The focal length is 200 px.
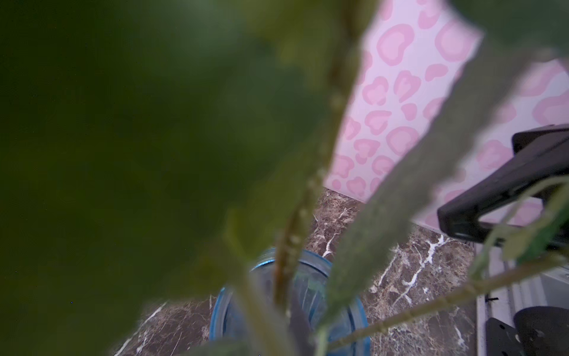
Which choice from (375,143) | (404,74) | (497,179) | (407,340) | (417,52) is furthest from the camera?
(375,143)

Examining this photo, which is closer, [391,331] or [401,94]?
[391,331]

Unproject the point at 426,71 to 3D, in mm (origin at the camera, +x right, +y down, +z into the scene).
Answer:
(311, -207, 418)

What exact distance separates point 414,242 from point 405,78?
0.340 metres

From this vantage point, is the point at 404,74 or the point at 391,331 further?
the point at 404,74

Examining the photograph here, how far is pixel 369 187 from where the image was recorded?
60.6 cm

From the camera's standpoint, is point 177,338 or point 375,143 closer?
point 177,338

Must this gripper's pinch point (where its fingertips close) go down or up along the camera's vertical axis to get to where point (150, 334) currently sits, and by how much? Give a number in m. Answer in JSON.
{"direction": "down", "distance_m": 0.182}

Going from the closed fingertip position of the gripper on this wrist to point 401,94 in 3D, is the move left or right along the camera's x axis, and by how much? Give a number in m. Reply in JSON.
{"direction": "right", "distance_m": 0.286}

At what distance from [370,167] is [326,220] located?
0.212m

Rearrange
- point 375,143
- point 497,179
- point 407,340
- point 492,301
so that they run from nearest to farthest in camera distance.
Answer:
point 497,179 < point 407,340 < point 492,301 < point 375,143

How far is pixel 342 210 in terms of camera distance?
20.69 inches

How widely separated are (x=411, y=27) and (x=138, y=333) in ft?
2.359

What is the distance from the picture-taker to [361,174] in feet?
1.984

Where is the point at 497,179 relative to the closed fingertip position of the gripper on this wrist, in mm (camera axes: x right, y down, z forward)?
(123, -50, 17)

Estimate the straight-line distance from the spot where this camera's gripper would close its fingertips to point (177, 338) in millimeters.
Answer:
322

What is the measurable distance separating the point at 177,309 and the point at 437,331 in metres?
0.419

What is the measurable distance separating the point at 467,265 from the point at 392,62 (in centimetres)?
42.4

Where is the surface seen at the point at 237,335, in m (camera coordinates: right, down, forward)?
(-0.027, 0.098, 0.132)

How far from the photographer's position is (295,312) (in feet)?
0.232

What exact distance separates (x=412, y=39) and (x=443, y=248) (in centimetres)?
41.4

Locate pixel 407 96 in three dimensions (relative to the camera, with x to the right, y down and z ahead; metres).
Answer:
(0.297, -0.172, 0.454)

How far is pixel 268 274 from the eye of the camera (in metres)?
0.158

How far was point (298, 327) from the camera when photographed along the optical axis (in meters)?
0.064

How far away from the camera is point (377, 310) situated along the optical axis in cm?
33.1

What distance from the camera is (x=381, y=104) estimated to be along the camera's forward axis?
494 mm

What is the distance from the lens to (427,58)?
408 millimetres
